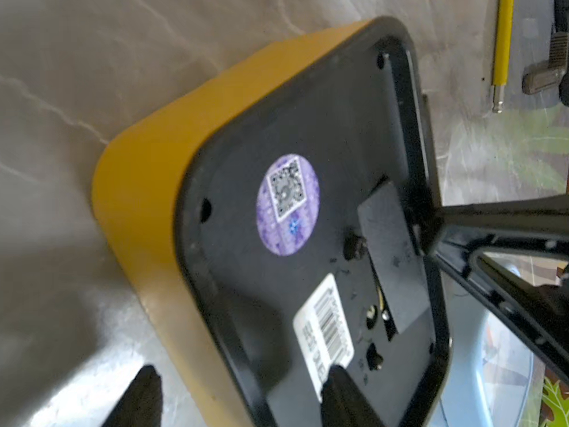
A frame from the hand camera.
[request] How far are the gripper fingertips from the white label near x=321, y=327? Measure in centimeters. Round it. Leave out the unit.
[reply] 3
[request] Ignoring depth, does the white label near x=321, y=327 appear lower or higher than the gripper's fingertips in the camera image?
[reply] higher
